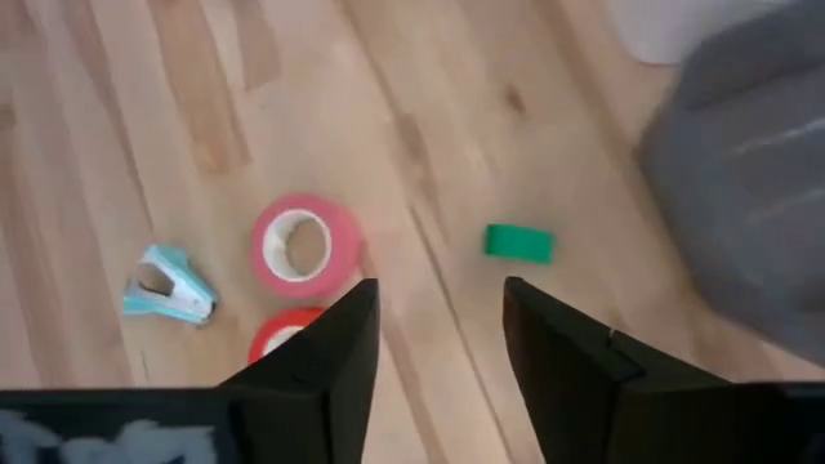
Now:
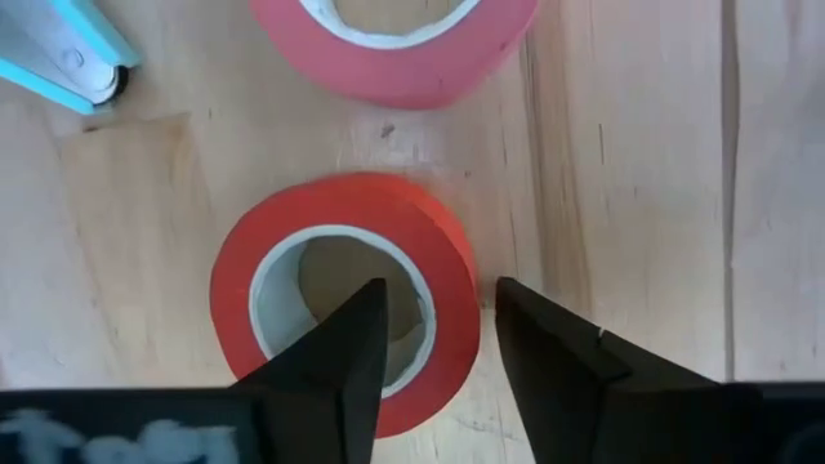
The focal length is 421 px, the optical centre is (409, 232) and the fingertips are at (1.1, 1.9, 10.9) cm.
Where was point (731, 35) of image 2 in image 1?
[434, 258]
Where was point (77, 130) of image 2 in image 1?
[194, 330]
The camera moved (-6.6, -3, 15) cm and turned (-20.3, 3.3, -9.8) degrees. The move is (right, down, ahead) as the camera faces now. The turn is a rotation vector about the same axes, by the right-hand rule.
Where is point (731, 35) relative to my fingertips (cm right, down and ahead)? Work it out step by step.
In image 1: (434, 258)
Lens distortion: small
With the camera's turn undone = (434, 258) rotated by (20.3, -3.3, 9.8) degrees = (418, 108)
Disparity in x = 418 - 731 = -313 px
Pixels from centre = 418 - 409 = 9 px
Depth = (focal length × move right - pixels from centre × move ahead) / disparity = (421 × (-6.6) - 9 × 15) / (-313) = (-2778.6 - 135) / (-313) = -2913.6 / (-313) = 9.3 cm
Right of the camera = (x - centre x) × depth / focal length = (731 - 409) × 9.3 / 421 = 7.1 cm
Down from the camera = (y - centre y) × depth / focal length = (35 - 232) × 9.3 / 421 = -4.4 cm
From the fingertips = (right, down, depth) - fingertips = (7.1, -4.4, 9.3) - (1.1, 1.9, 10.9) = (6.0, -6.3, -1.6) cm
Between the fingers? no
